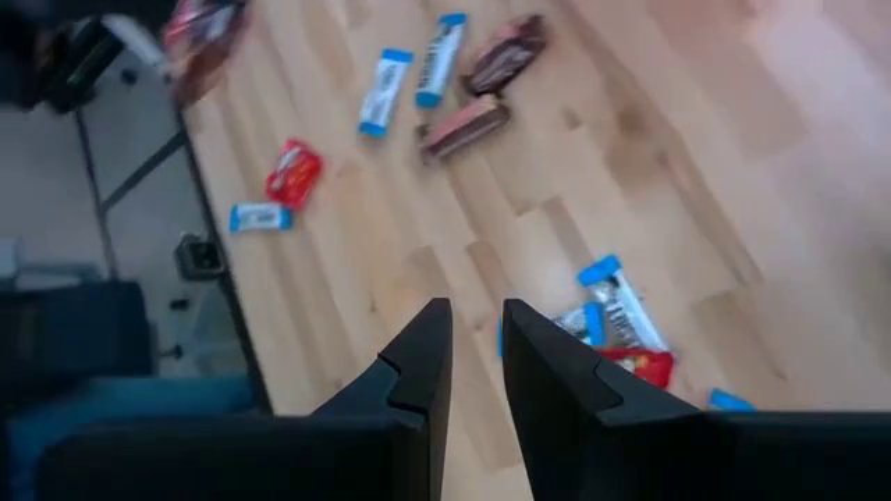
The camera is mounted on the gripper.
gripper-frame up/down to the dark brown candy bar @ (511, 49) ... 80 mm up
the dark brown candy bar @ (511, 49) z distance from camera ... 406 mm
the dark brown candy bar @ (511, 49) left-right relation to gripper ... right
